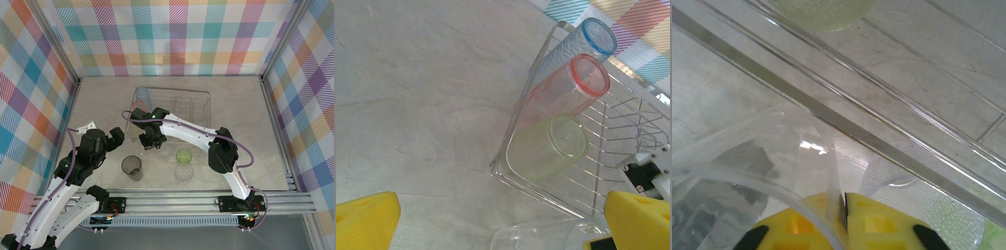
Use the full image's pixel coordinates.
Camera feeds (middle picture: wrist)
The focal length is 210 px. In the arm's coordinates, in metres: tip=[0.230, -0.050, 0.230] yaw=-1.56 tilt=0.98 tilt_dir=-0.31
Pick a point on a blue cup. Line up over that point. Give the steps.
Blue cup: at (586, 44)
Where the gripper would land: (430, 217)
Error right in the picture ~ 0.155 m
Error up in the picture ~ 0.217 m
Picture right, in the arm's axes = (cos(yaw), sin(yaw)) = (cos(-1.56), sin(-1.56)) = (0.011, -1.000)
Picture up, in the arm's axes = (-sin(yaw), cos(yaw)) = (1.000, 0.011)
Move = error right * picture right + error up * picture up = 0.155 * (0.011, -1.000) + 0.217 * (1.000, 0.011) = (0.219, -0.153) m
Goal = tip + move = (0.230, -0.050) + (0.219, -0.153) = (0.449, -0.203) m
Distance to move = sqrt(0.219**2 + (-0.153)**2) = 0.267 m
Lined up before moving (within 0.02 m)? 0.267 >= 0.02, so no
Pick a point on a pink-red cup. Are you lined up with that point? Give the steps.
Pink-red cup: at (571, 88)
Where the gripper would land: (430, 217)
Error right in the picture ~ 0.123 m
Error up in the picture ~ 0.139 m
Picture right, in the arm's axes = (cos(yaw), sin(yaw)) = (cos(-1.56), sin(-1.56)) = (0.011, -1.000)
Picture up, in the arm's axes = (-sin(yaw), cos(yaw)) = (1.000, 0.011)
Move = error right * picture right + error up * picture up = 0.123 * (0.011, -1.000) + 0.139 * (1.000, 0.011) = (0.140, -0.121) m
Goal = tip + move = (0.230, -0.050) + (0.140, -0.121) = (0.370, -0.171) m
Distance to move = sqrt(0.140**2 + (-0.121)**2) = 0.185 m
Lined up (within 0.02 m)? 0.185 >= 0.02, so no
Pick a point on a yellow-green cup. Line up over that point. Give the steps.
Yellow-green cup: at (550, 146)
Where the gripper would land: (430, 217)
Error right in the picture ~ 0.096 m
Error up in the picture ~ 0.067 m
Picture right, in the arm's axes = (cos(yaw), sin(yaw)) = (cos(-1.56), sin(-1.56)) = (0.011, -1.000)
Picture up, in the arm's axes = (-sin(yaw), cos(yaw)) = (1.000, 0.011)
Move = error right * picture right + error up * picture up = 0.096 * (0.011, -1.000) + 0.067 * (1.000, 0.011) = (0.068, -0.095) m
Goal = tip + move = (0.230, -0.050) + (0.068, -0.095) = (0.298, -0.145) m
Distance to move = sqrt(0.068**2 + (-0.095)**2) = 0.117 m
Lined up before moving (within 0.02 m)? 0.117 >= 0.02, so no
